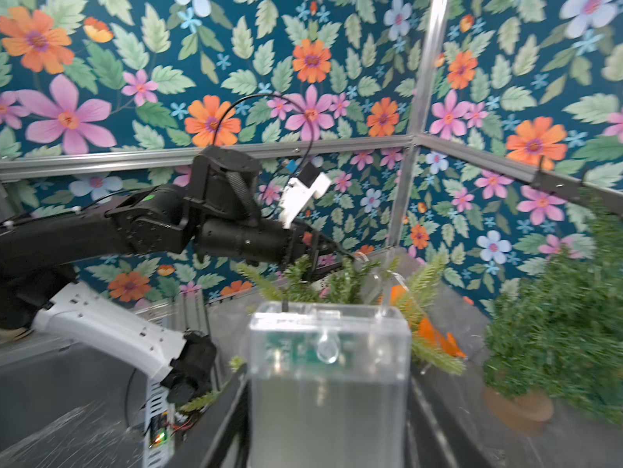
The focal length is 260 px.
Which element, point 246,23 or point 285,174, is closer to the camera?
point 246,23

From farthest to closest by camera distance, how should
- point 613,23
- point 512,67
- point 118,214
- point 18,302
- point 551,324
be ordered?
point 512,67 → point 613,23 → point 551,324 → point 18,302 → point 118,214

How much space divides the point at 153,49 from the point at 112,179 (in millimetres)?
264

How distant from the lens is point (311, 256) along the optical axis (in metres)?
0.326

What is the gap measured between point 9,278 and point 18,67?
352 mm

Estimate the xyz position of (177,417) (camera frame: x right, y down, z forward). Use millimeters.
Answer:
(-240, 307, 484)

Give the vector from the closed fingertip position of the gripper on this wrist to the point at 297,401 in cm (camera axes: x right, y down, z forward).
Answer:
(-0.7, -0.4, -2.0)

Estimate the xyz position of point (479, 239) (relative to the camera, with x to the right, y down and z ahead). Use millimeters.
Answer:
(487, 15, 748)

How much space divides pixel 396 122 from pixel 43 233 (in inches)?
33.85

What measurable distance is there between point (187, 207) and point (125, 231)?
0.075 m

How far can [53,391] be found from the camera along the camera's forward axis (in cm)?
55.3

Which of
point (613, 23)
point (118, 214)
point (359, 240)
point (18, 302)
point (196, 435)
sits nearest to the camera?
point (196, 435)

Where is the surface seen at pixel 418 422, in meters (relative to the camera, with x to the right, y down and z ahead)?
(0.031, 0.051, 0.077)

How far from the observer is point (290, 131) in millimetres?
704

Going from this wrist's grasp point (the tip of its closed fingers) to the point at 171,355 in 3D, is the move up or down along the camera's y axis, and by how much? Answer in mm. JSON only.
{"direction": "down", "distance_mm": 138}

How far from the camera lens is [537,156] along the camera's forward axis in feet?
1.907

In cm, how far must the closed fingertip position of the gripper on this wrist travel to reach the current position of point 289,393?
2.3

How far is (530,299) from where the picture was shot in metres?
0.423

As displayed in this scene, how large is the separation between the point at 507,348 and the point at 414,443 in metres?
0.494

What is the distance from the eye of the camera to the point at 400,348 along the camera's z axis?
7.5 centimetres

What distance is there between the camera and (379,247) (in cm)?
107.3

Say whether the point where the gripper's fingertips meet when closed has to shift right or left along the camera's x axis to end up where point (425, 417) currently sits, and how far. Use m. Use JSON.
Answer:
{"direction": "right", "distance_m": 0.027}

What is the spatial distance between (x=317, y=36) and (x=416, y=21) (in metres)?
0.309

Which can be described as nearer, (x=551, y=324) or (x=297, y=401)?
(x=297, y=401)

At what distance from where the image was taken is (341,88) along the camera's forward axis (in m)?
0.710

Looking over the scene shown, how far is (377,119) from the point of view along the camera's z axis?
804 mm
